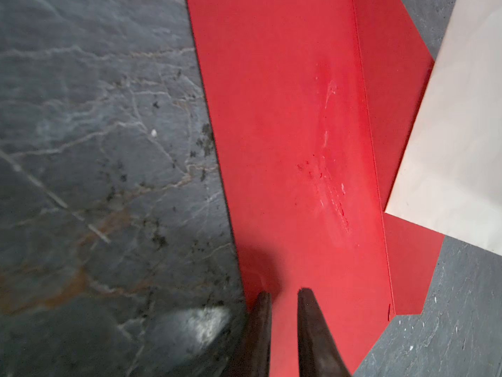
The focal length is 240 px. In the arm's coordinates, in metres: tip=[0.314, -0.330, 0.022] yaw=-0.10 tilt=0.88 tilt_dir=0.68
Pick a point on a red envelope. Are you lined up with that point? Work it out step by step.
Red envelope: pixel (317, 62)
Where the gripper would land if lowered vertically: (269, 301)
Offset right in the picture ~ 0.025 m
Offset up in the picture ~ 0.106 m
Picture right, in the arm's axes = (cos(yaw), sin(yaw)) = (cos(-0.10), sin(-0.10)) = (0.995, -0.100)
Picture up, in the arm's axes = (-sin(yaw), cos(yaw)) = (0.100, 0.995)
Move = offset right * picture right + offset up * picture up = 0.025 * (0.995, -0.100) + 0.106 * (0.100, 0.995) = (0.035, 0.103) m
New position = tip + move = (0.314, -0.330) + (0.035, 0.103) = (0.349, -0.227) m
Length of the move = sqrt(0.035**2 + 0.103**2) = 0.109 m
Lined up (within 0.02 m)? 0.109 >= 0.02, so no
